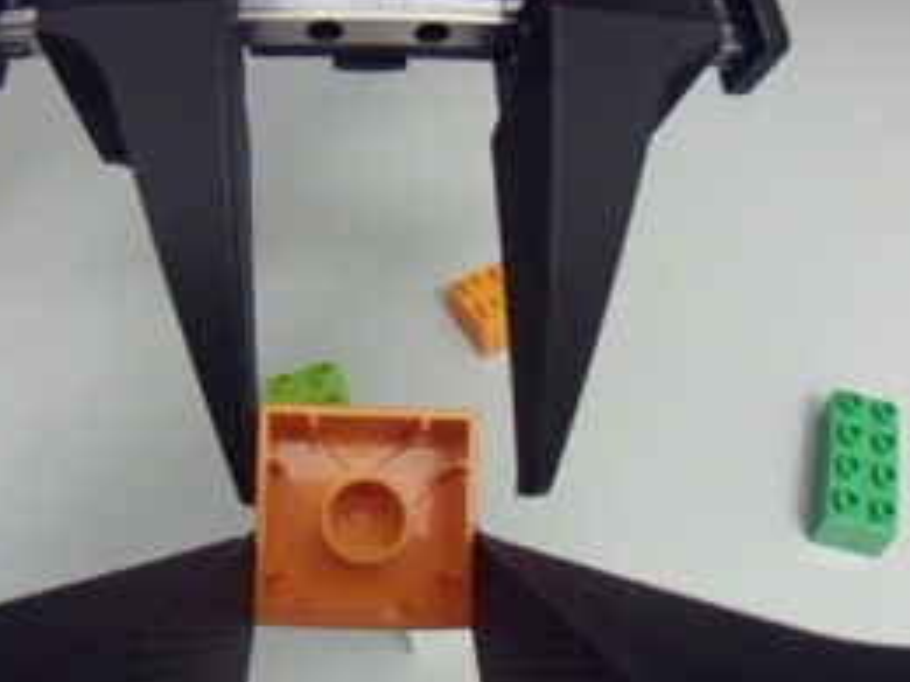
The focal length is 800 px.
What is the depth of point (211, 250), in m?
0.110
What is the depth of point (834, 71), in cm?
48.4
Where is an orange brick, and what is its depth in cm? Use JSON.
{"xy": [362, 515], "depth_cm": 11.6}
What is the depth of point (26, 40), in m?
0.132
